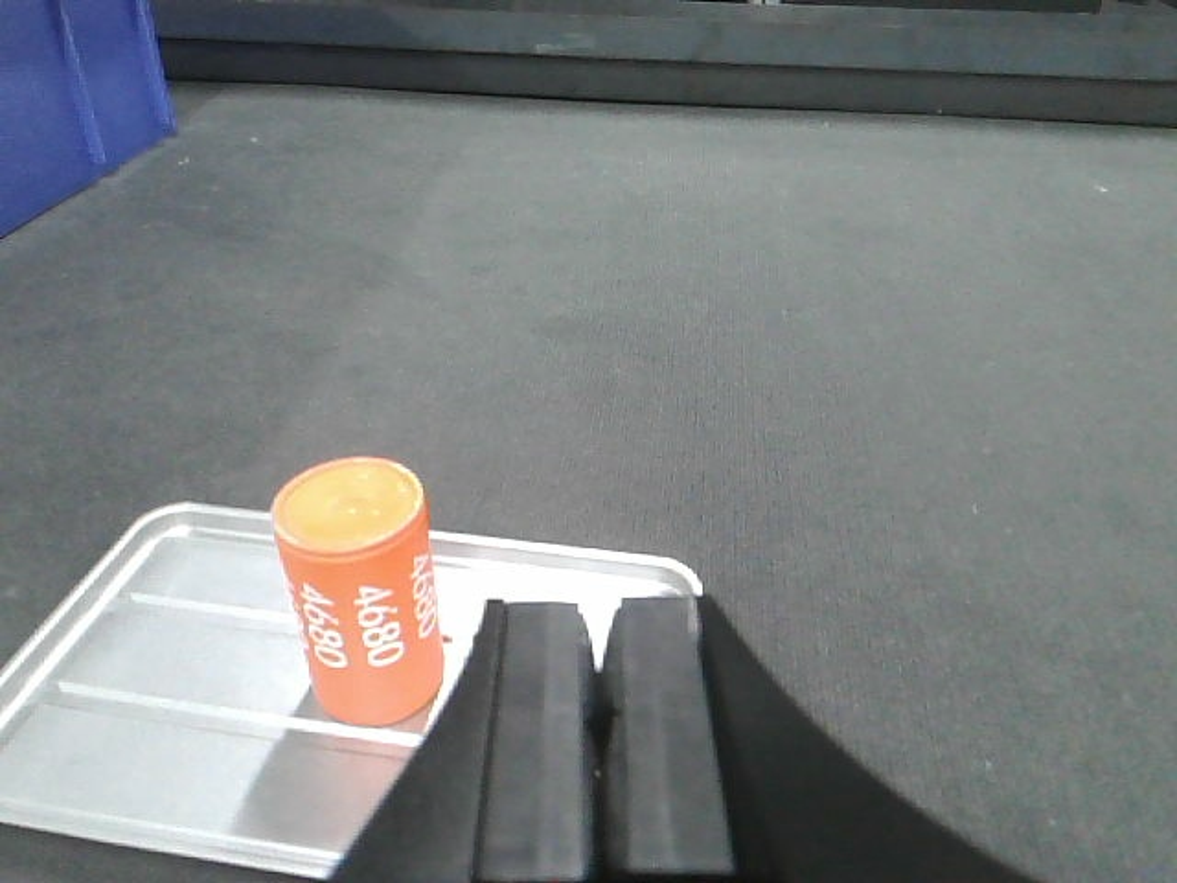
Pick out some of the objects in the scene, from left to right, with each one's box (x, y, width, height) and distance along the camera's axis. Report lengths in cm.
1. silver metal tray: [0, 504, 701, 373], 32.3 cm
2. blue plastic bin: [0, 0, 175, 235], 68.7 cm
3. orange cylinder: [272, 456, 171, 269], 27.2 cm

